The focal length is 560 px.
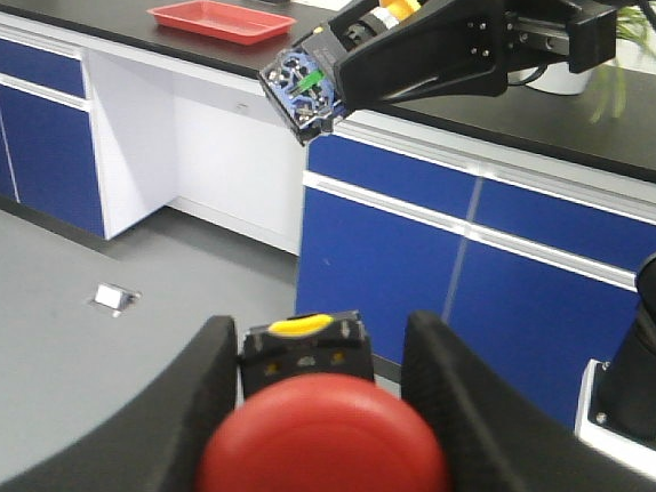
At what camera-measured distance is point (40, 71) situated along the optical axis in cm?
154.4

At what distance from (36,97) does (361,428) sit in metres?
1.802

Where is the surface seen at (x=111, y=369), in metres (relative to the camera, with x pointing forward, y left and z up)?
(1.480, 0.557, -0.316)

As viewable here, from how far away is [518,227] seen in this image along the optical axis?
3.784 ft

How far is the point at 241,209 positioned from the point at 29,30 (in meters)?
0.822

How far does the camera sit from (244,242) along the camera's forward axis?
1.969m

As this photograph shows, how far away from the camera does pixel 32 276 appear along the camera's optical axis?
5.738 ft

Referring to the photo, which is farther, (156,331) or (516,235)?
(156,331)

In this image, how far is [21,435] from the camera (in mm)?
1303

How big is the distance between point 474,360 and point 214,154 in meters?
1.853

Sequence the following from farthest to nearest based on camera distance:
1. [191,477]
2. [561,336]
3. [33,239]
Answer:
[33,239], [561,336], [191,477]

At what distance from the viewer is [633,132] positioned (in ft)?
3.549

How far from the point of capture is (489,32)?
9.82 inches

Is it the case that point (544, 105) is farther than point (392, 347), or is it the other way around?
point (392, 347)

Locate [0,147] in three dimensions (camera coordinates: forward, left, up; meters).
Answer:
(1.823, 1.062, 0.320)

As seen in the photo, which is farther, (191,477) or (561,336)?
(561,336)

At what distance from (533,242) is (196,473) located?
45.31 inches

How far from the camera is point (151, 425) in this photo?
3.25 inches

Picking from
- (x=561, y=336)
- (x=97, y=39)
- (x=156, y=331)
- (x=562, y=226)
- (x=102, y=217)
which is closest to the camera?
(x=562, y=226)

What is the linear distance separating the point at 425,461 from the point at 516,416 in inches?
0.66

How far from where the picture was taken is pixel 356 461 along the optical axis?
0.299ft

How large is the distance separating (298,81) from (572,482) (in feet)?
0.693

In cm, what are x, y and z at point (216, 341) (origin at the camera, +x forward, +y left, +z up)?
(11.4, 2.2, -1.9)
